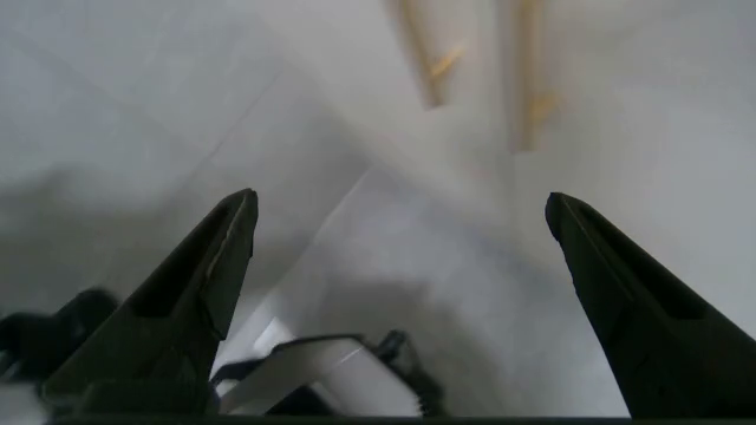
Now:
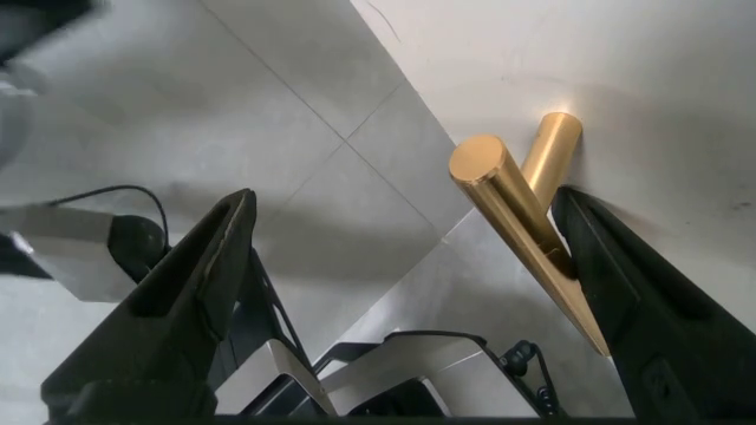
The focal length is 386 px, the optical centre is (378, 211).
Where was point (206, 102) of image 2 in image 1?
[12, 159]
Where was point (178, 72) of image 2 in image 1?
out of view
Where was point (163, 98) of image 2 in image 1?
out of view
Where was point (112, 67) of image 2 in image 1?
out of view
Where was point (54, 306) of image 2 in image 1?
out of view
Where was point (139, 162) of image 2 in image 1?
out of view
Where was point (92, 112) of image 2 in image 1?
out of view
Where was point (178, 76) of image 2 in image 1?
out of view
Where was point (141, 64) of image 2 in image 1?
out of view
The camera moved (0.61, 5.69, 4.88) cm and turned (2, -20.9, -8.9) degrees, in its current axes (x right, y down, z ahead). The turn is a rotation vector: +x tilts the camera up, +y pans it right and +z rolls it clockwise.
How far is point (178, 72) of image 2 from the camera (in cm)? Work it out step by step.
In image 1: out of view, so can't triangulate
Depth by eye ≈ 50.2 cm
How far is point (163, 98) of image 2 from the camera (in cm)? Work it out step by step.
In image 1: out of view, so can't triangulate
Depth by eye ≈ 51.5 cm
